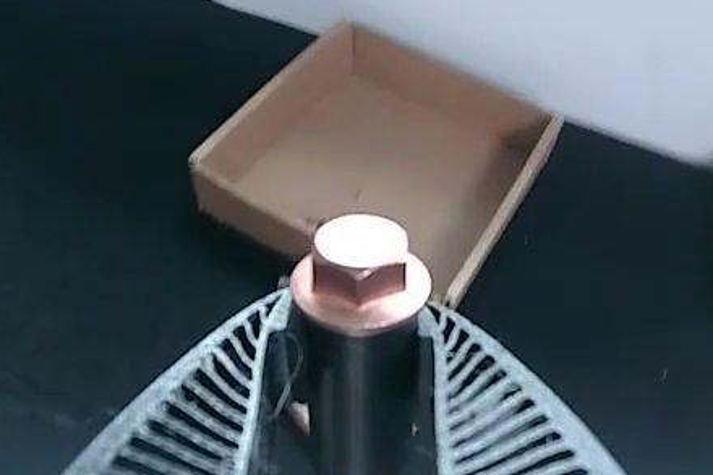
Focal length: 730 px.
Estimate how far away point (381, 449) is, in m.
0.131
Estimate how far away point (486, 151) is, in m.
0.471
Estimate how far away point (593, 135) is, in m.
0.511
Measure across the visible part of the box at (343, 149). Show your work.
Actual size ≈ 16.4 cm
Endpoints: (244, 104), (505, 224)
Size in pixels = √((505 − 244)² + (224 − 104)²) = 287 px
